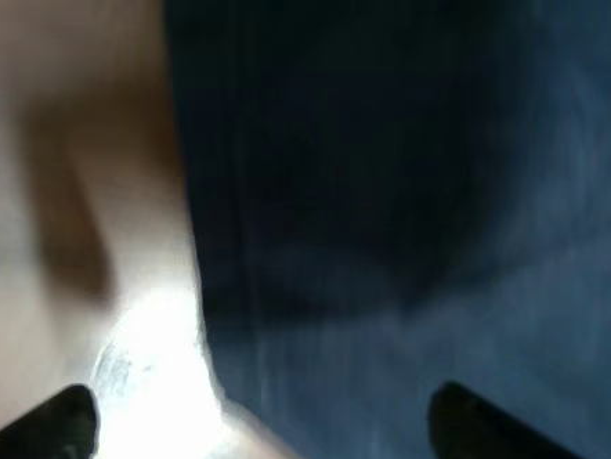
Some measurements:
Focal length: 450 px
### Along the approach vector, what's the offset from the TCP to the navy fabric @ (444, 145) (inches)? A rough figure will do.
Around 2 in

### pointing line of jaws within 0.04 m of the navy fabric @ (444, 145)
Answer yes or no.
No

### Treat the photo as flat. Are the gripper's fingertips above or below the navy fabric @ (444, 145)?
Below

